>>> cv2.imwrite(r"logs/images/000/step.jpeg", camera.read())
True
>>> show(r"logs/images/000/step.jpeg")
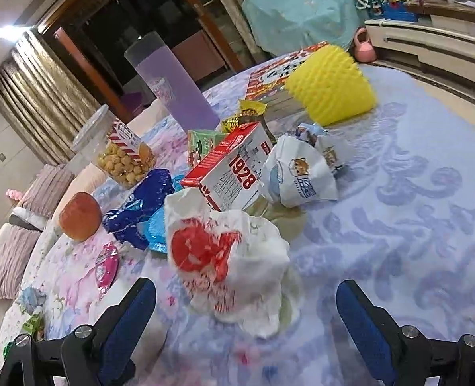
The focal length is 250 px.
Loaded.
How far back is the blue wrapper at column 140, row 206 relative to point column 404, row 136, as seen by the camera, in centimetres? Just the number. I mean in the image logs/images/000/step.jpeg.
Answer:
7.0
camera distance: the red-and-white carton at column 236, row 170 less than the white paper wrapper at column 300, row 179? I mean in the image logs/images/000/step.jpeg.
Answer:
nope
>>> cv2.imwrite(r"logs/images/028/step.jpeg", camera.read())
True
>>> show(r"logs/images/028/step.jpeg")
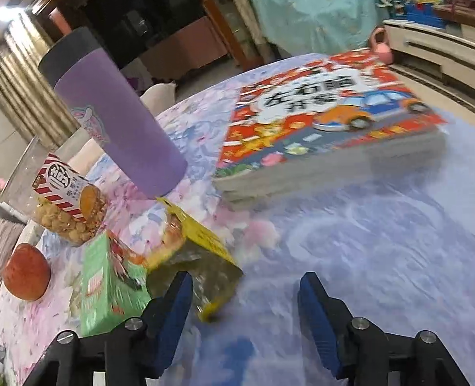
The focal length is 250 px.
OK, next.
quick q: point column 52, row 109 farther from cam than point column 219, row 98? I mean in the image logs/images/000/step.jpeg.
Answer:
yep
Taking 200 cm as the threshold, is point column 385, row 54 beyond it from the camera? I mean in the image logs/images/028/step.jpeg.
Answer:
nope
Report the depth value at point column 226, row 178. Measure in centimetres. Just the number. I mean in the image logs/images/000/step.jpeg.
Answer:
19.8
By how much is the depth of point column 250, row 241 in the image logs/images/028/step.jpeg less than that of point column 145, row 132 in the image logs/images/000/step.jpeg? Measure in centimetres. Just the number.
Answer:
53.6
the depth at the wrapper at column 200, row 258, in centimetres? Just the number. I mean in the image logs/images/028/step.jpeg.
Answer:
11.8
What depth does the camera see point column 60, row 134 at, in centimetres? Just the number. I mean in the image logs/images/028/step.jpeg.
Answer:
213.9
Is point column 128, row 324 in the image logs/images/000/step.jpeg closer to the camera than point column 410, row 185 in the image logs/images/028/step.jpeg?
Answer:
yep
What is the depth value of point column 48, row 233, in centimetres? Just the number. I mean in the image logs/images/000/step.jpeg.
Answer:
131.0
